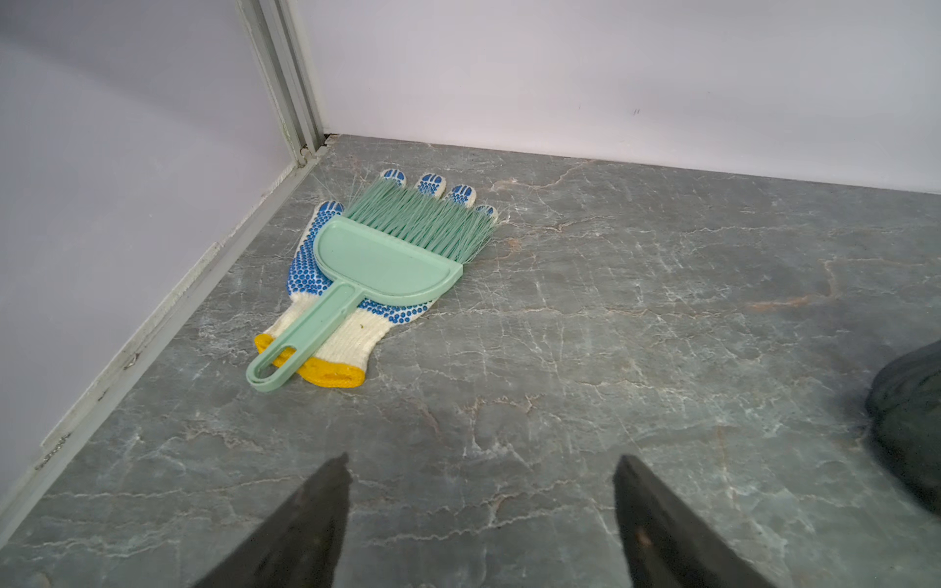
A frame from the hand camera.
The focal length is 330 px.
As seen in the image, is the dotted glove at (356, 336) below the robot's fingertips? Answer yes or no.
no
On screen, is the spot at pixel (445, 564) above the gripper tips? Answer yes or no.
no
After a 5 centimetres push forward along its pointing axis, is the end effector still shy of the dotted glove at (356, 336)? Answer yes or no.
yes
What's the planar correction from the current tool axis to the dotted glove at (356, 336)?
left 7.6 centimetres / down 3.4 centimetres
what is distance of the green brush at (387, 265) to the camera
about 24.6 centimetres
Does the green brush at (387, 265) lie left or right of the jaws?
left
